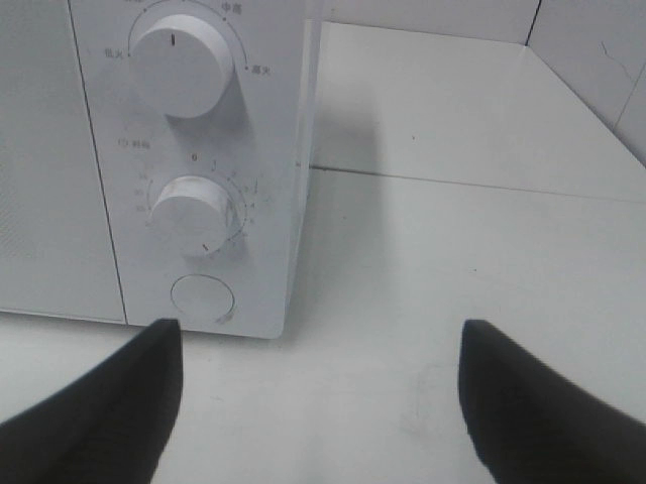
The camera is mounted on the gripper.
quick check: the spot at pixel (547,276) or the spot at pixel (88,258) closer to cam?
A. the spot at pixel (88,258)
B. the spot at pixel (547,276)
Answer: A.
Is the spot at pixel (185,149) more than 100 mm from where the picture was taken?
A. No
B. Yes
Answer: B.
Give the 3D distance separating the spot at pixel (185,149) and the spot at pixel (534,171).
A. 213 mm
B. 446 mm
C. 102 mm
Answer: B.
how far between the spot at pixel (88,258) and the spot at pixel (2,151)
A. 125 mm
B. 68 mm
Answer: B.
